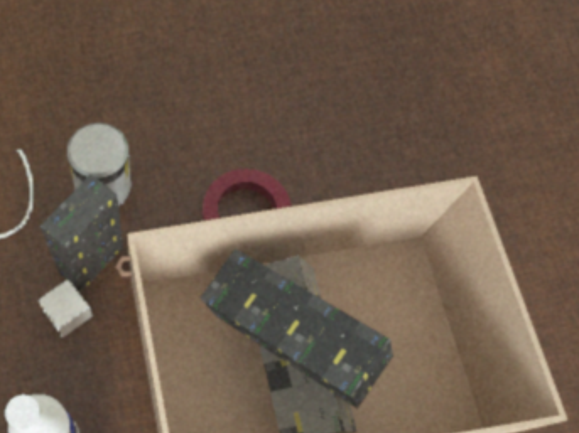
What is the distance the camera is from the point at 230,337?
2.972 ft

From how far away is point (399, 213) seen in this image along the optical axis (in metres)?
0.891

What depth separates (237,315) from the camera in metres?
0.792

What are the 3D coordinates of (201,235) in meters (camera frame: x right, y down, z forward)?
(-0.096, 0.020, 0.801)

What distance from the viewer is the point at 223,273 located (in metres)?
0.815

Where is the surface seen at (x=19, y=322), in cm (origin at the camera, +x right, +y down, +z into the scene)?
(-33.4, 13.2, 86.7)

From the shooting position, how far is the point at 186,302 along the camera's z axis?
913 mm

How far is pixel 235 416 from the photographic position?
87.0 cm

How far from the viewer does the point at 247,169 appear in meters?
0.975

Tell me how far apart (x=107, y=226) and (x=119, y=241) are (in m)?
0.082

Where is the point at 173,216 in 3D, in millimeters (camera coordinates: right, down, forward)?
(-152, -1, 957)

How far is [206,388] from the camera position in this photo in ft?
2.876

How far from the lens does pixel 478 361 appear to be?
0.905 meters
